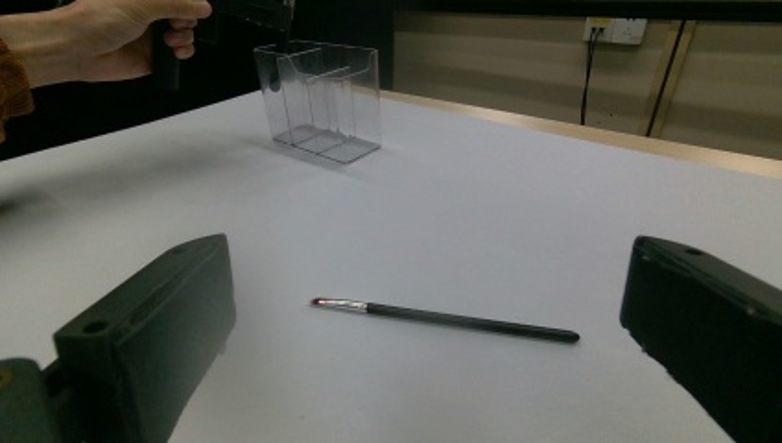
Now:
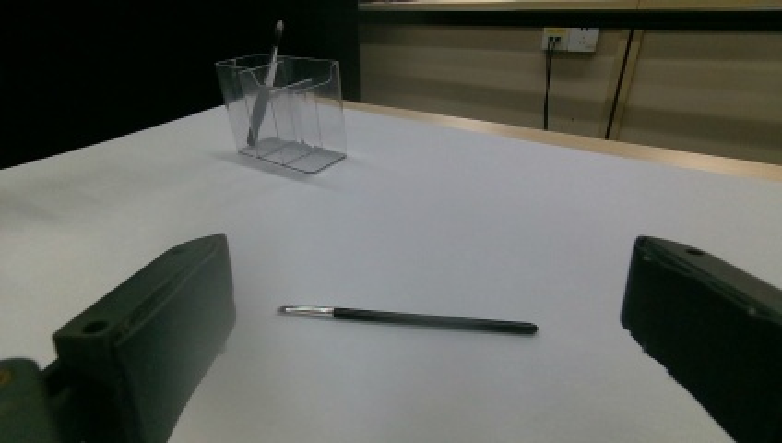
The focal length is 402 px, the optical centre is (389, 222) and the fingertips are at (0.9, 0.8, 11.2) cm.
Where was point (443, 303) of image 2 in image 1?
[478, 304]
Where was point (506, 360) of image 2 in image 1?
[544, 369]
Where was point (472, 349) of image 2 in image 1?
[509, 355]
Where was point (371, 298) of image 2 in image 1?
[401, 294]
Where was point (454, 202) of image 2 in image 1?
[489, 198]
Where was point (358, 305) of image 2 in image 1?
[392, 301]
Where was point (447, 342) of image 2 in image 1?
[481, 345]
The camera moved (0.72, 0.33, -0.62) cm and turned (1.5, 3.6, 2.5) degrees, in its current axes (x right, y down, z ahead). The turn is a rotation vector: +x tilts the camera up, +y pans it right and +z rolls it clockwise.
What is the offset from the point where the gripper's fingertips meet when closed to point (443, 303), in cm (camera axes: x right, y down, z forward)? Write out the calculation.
In image 1: (478, 304)
Lens distortion: small
With the camera's turn undone = (478, 304) rotated by (-1.5, -3.6, -2.5) degrees = (456, 311)
Parallax in x = 456 - 443 = 13 px
Pixels from centre = 456 - 389 = 67 px
Depth = (focal length · move right - pixels from centre · move ahead) / parallax = (402 · 0.72 - 67 · (-0.62)) / 13 = (289.44 - (-41.54)) / 13 = 330.98 / 13 = 25.5 cm
Right of the camera = (x - centre x) · depth / focal length = (443 - 389) · 25.5 / 402 = 3.4 cm
Down from the camera = (y - centre y) · depth / focal length = (303 - 222) · 25.5 / 402 = 5.1 cm
Offset = (right, down, depth) - fingertips = (3.4, 5.1, 25.5) - (0.9, 0.8, 11.2) = (2.5, 4.3, 14.3) cm
Would the fingertips close on that exact spot? no
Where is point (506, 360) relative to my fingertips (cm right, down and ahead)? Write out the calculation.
In image 1: (544, 369)
Lens distortion: small, but the parallax is too slight for a reliable depth
Estimated depth ≈ 20.8 cm
Right of the camera = (x - centre x) · depth / focal length = (506 - 389) · 20.8 / 402 = 6.1 cm
Down from the camera = (y - centre y) · depth / focal length = (360 - 222) · 20.8 / 402 = 7.1 cm
Offset = (right, down, depth) - fingertips = (6.1, 7.1, 20.8) - (0.9, 0.8, 11.2) = (5.2, 6.3, 9.6) cm
Would the fingertips close on that exact spot? no
